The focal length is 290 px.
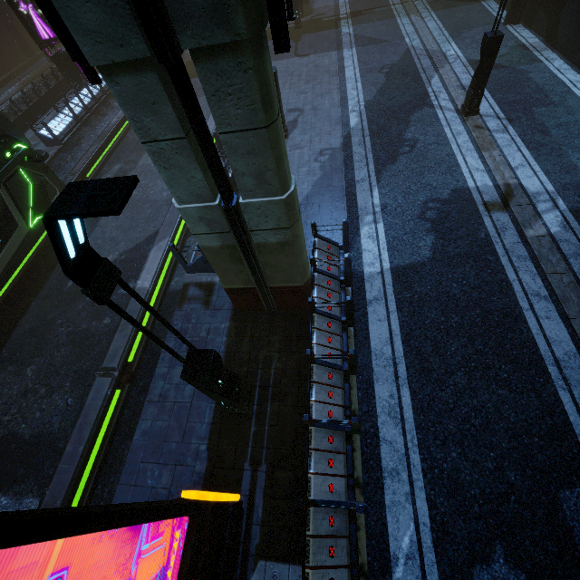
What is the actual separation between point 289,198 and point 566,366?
6.60 m

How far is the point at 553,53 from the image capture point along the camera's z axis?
13.2m

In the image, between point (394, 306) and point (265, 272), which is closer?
point (265, 272)

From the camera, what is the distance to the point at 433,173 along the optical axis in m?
9.91

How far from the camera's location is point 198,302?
27.6ft

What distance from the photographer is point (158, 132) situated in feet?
13.1

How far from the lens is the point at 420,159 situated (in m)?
10.4

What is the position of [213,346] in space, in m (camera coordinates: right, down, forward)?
(-1.98, 1.47, 7.52)

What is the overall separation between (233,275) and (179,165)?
8.96ft

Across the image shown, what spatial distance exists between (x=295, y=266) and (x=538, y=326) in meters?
5.63

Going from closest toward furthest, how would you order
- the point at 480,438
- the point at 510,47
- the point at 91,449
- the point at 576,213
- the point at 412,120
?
1. the point at 480,438
2. the point at 91,449
3. the point at 576,213
4. the point at 412,120
5. the point at 510,47

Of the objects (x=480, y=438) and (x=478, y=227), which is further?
(x=478, y=227)

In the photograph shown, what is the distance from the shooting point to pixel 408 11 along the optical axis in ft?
62.6

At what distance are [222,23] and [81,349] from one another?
10066 mm

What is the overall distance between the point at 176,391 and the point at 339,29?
78.9 ft

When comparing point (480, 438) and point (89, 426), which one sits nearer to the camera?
point (480, 438)

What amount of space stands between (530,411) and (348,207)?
7.02 m

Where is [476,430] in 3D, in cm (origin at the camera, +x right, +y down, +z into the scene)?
(360, 271, 561)

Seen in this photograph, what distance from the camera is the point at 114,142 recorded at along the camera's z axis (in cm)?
1706

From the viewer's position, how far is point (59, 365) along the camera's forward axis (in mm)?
9227

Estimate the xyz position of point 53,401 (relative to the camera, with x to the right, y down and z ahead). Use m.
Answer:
(-7.00, 3.28, 8.57)

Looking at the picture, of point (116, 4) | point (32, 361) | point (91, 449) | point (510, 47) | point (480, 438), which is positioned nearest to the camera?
point (116, 4)

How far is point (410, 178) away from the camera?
32.6 feet
